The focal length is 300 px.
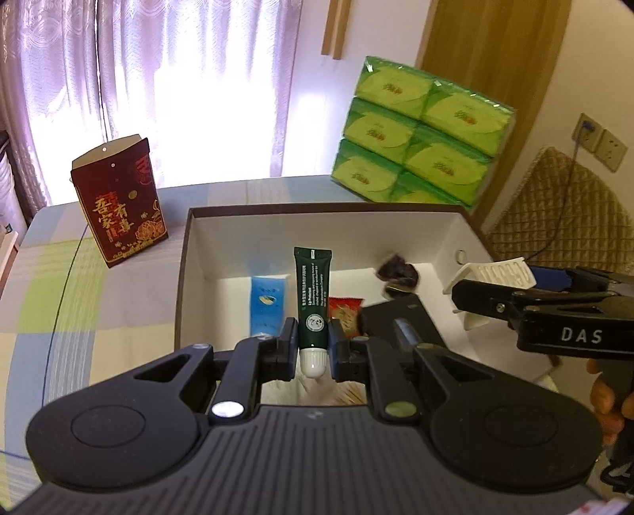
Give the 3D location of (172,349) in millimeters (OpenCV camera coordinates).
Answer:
(-159, 107, 291)

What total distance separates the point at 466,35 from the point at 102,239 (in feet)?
2.355

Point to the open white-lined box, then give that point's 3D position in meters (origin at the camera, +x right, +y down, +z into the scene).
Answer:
[452,241], at (0.194, -0.017, 0.385)

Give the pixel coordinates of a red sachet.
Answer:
(346, 313)

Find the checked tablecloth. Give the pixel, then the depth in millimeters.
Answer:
(79, 277), 322 millimeters

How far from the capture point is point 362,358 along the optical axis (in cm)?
9.9

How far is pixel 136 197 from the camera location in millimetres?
308

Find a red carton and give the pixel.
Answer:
(121,206)

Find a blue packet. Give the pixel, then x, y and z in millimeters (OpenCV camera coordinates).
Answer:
(268, 303), at (-52, 56, 326)

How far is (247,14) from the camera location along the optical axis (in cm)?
85.7

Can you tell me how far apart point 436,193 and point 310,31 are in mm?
854

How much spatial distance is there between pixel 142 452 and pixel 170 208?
1.543 feet

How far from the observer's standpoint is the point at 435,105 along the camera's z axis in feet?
1.266

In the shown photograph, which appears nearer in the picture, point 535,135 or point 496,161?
point 496,161

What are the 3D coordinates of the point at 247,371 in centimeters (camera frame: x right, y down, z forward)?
(-1.9, 3.3, 7.8)

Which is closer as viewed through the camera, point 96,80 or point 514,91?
point 514,91

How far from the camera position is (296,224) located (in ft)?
1.068

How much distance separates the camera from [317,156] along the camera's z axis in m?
1.051

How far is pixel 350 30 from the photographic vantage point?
2.091 ft

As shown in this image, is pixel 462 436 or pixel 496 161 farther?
pixel 496 161

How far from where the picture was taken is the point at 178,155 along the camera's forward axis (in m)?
1.218

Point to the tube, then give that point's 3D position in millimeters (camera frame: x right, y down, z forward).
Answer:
(312, 301), at (-1, 26, 162)

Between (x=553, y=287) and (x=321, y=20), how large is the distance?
1007 mm
